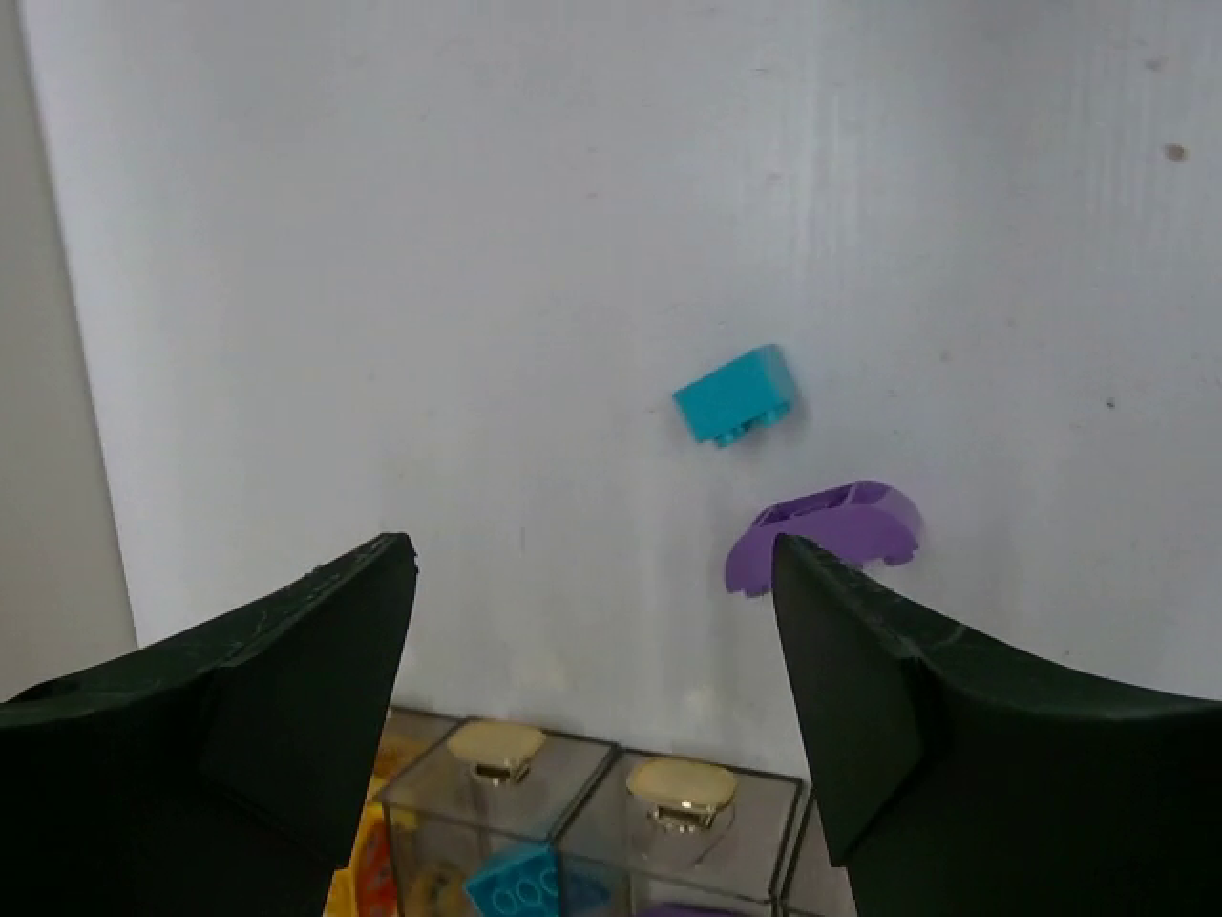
- Distance from the teal lego at (745, 396) to the purple lego at (863, 520)? Tell me briefly.
- approx 0.053m
- Let's figure out how wide the teal lego at (745, 396) is. Tell me briefly.
- Close to 0.021m.
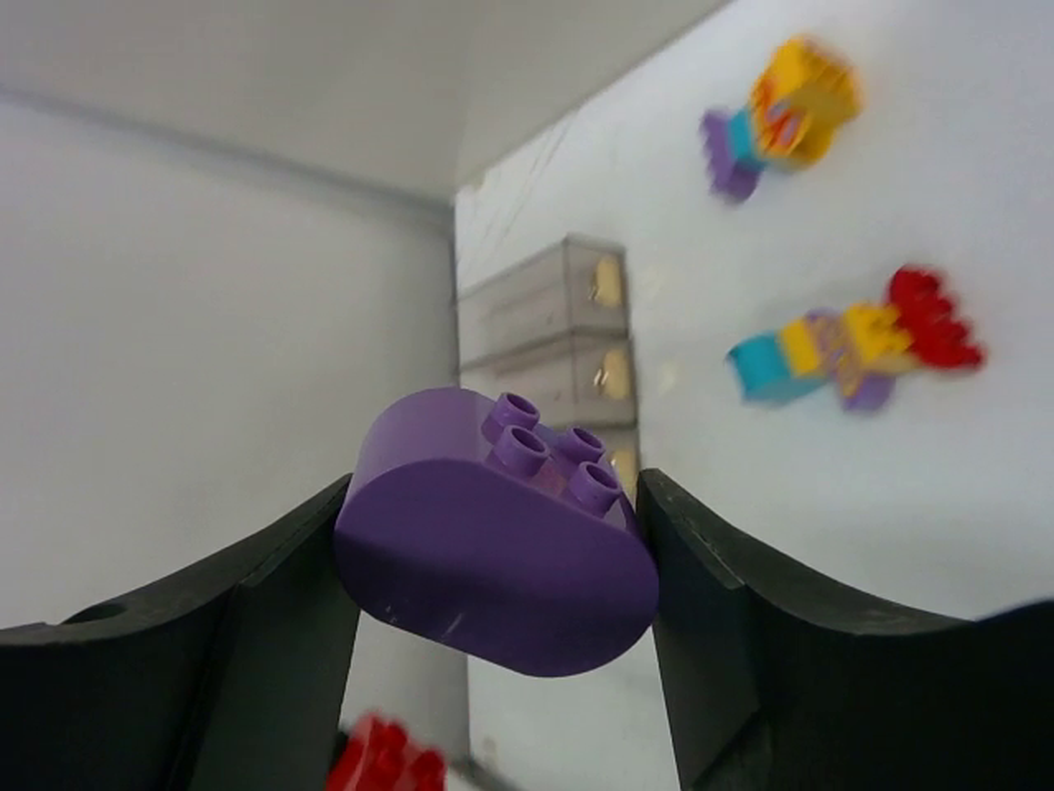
- Distance from the purple rounded lego at (488, 539) to the red lego at (942, 345)? Tell me briefly.
- approx 0.318m
